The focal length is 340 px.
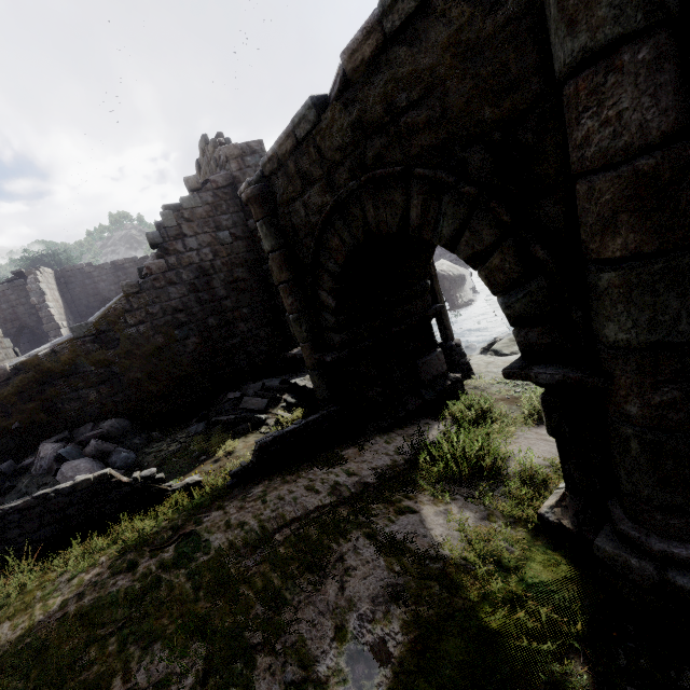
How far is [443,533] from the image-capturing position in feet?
12.9

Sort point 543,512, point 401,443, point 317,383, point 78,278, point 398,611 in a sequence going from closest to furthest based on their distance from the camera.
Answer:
1. point 398,611
2. point 543,512
3. point 401,443
4. point 317,383
5. point 78,278

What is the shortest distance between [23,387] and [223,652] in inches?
370

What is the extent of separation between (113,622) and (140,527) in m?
1.39

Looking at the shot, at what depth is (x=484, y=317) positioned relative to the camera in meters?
24.9

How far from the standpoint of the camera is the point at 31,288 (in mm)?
20516

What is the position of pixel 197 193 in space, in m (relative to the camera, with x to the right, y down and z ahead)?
(-4.49, -4.62, 10.52)

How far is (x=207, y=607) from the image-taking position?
3.41 meters

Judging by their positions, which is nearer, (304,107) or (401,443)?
(304,107)

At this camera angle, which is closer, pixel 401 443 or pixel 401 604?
pixel 401 604

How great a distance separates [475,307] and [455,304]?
2925mm

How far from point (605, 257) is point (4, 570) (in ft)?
25.1

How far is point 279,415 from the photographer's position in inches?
347

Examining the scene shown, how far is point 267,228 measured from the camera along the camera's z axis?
6.62 meters

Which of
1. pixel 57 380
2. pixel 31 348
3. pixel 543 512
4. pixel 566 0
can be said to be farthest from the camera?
pixel 31 348

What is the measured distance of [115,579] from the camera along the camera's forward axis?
13.5 feet

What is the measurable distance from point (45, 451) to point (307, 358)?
21.8ft

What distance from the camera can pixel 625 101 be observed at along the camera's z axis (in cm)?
207

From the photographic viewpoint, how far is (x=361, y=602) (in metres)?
3.24

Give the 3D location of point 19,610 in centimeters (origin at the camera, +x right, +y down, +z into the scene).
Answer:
(-369, 302, 392)

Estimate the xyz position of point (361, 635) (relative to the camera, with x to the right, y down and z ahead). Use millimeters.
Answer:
(143, 2492, 2959)

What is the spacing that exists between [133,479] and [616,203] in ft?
22.6

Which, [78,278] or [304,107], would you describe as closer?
[304,107]
